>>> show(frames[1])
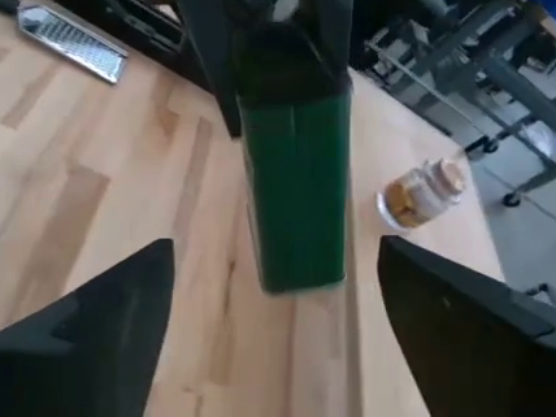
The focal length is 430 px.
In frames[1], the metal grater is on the left.
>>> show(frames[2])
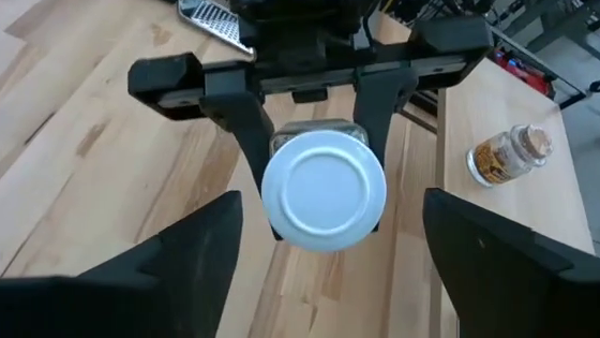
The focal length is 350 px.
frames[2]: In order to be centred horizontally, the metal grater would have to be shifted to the right.
